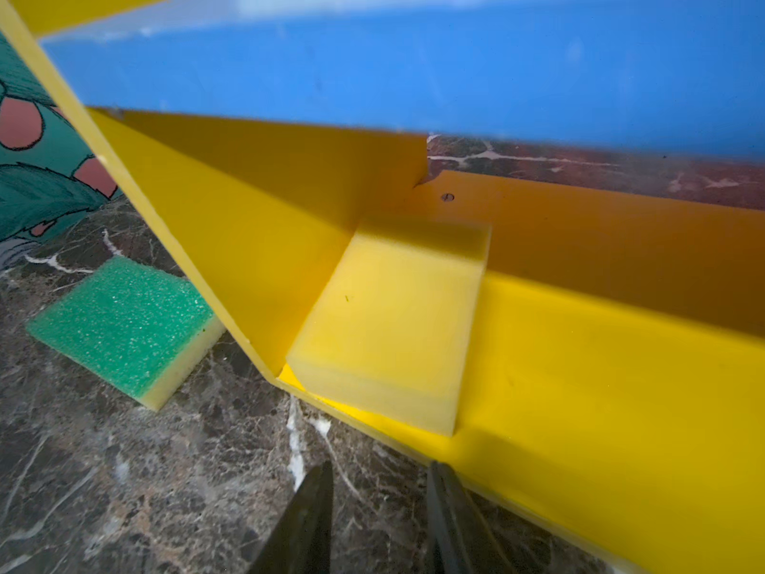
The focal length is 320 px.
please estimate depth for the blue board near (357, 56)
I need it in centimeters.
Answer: Around 3.8 cm.
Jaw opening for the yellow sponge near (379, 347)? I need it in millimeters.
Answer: Something like 69 mm.
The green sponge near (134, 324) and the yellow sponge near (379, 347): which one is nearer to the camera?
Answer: The yellow sponge, by the look of it.
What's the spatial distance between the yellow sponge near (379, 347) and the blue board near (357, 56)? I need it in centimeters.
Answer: Approximately 10.4 cm.
